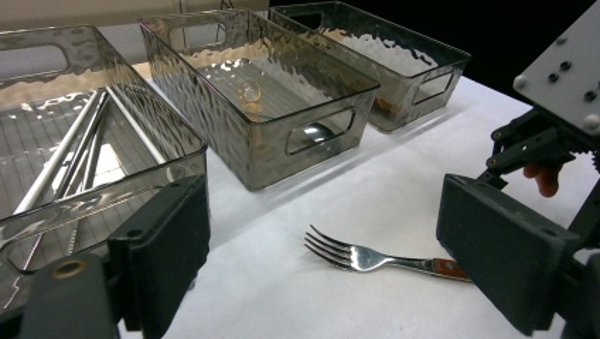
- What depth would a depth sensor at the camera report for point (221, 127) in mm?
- 278 millimeters.
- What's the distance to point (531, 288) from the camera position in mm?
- 65 millimeters.
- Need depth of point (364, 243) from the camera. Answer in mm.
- 253 millimeters.
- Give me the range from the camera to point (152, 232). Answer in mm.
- 63 millimeters.
